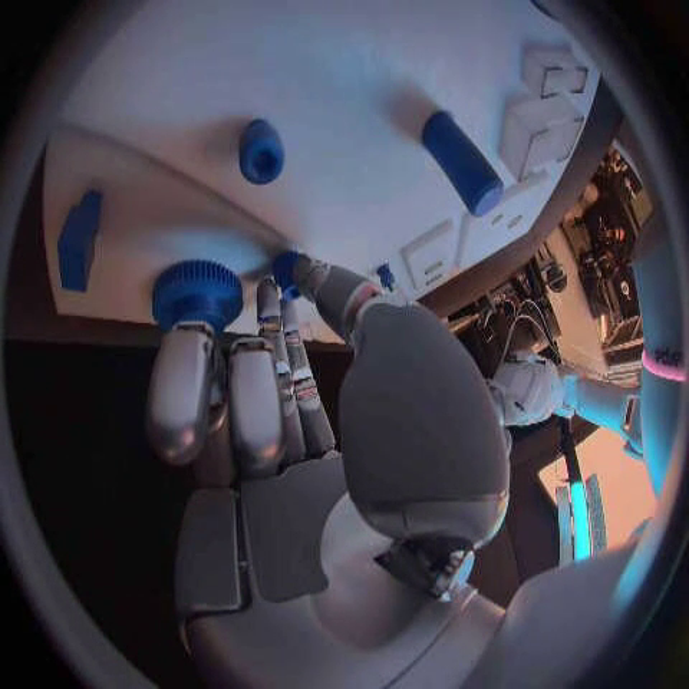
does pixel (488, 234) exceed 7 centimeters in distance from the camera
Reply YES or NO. YES
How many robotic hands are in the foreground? There is one robotic hand in the foreground.
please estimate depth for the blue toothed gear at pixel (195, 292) 9.6 centimeters
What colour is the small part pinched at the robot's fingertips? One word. Blue
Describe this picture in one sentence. A fisheye view shows a grey robotic hand reaching over a white work surface with several blue parts on it, with cluttered equipment off to the right.
